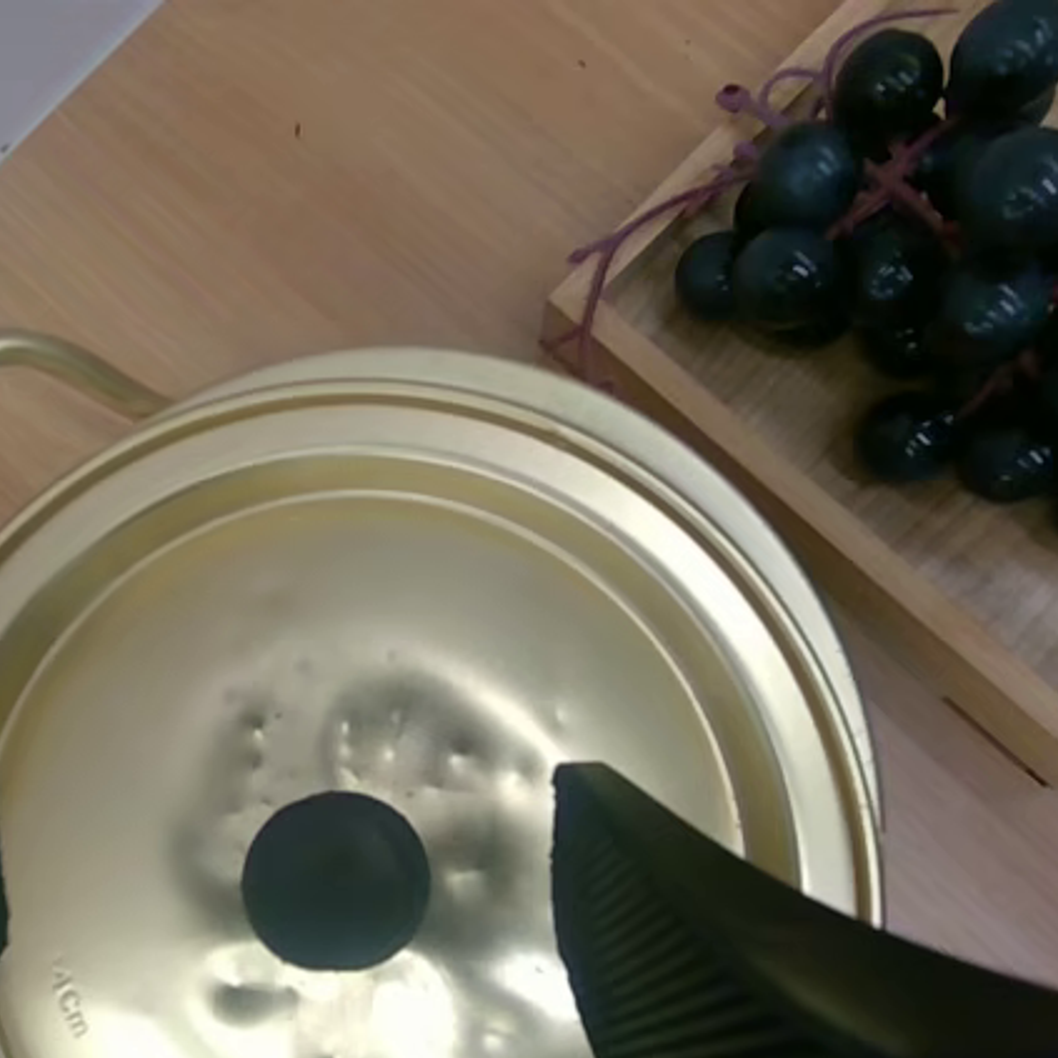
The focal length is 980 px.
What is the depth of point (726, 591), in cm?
16.8
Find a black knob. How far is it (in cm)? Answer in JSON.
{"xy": [336, 881], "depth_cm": 13.6}
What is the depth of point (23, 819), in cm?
17.2
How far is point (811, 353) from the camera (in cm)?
23.4
